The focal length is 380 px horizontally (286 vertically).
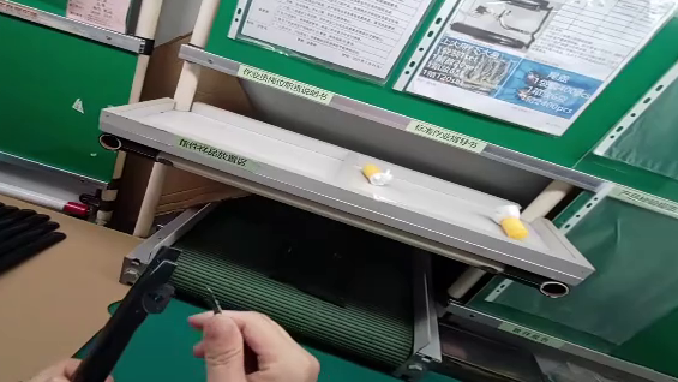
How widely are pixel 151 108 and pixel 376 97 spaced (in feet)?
1.048

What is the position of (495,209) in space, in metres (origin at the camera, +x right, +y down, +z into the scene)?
(0.212, 0.031, 0.549)

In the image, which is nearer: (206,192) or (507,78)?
(507,78)

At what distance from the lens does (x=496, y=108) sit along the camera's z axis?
0.500 metres

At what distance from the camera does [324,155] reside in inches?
22.00

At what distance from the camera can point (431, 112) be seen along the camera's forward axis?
52.9cm

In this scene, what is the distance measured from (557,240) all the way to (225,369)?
0.470m

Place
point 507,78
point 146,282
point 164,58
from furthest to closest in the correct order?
point 164,58 > point 507,78 > point 146,282

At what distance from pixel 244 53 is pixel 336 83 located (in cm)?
13.7

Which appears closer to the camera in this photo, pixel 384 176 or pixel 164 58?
pixel 384 176

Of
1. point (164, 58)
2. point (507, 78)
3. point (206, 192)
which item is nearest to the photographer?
point (507, 78)

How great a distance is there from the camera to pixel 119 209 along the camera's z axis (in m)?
0.756

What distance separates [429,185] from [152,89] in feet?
1.650

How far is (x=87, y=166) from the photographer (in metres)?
0.663

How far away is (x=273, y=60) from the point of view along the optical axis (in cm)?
49.6

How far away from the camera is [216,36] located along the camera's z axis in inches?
19.38

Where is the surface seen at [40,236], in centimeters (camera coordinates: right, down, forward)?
(-53.2, 10.8, 64.1)

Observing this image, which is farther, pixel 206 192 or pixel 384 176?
pixel 206 192

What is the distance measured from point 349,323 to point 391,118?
0.417 metres

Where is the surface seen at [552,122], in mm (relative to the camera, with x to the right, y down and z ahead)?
(270, -118, 509)

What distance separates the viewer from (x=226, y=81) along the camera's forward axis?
1.939 ft

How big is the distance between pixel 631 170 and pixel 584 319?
338 mm

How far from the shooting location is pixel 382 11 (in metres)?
0.447
